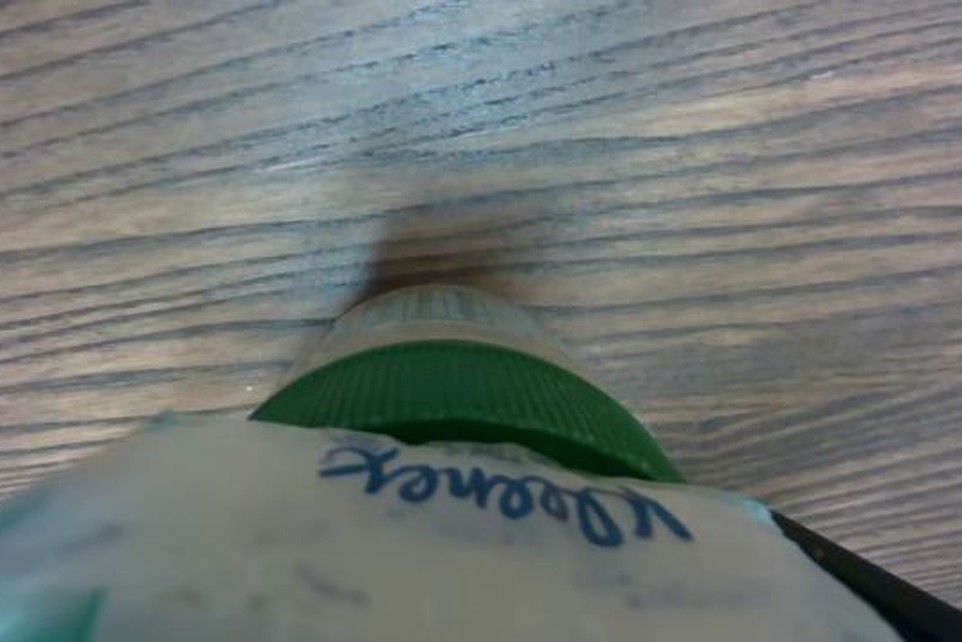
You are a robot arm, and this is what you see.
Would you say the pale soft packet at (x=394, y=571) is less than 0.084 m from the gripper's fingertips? Yes.
